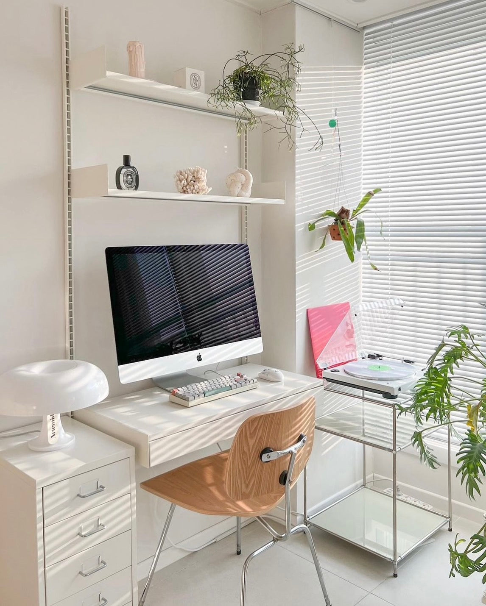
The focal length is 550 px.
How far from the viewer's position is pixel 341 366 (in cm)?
262

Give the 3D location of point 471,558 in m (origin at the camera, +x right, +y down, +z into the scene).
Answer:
(1.03, 1.15, 2.47)

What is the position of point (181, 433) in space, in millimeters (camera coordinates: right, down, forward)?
(-203, 433, 1826)

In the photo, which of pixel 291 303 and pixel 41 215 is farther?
pixel 291 303

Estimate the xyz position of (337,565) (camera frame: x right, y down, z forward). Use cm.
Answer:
(41, 113, 237)

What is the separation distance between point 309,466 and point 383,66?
6.86 feet

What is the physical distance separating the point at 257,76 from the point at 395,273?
49.2 inches

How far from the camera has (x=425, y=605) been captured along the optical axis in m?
2.09

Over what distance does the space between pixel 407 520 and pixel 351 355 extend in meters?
0.83

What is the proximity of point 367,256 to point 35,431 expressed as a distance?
6.32ft

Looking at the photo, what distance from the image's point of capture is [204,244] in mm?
2430

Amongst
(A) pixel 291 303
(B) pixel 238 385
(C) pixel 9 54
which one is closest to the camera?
(C) pixel 9 54

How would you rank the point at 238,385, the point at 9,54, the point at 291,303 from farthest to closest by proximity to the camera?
the point at 291,303 → the point at 238,385 → the point at 9,54

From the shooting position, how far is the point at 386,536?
2443 mm

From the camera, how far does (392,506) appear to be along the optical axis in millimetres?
2635

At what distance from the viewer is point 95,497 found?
163 cm

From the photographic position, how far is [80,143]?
2.02m

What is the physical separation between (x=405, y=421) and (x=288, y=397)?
55 centimetres

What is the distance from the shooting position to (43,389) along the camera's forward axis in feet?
5.15

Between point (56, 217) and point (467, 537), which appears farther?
point (467, 537)

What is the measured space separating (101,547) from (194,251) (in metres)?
1.16

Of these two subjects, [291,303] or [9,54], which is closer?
[9,54]

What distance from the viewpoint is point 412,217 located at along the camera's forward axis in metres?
2.84
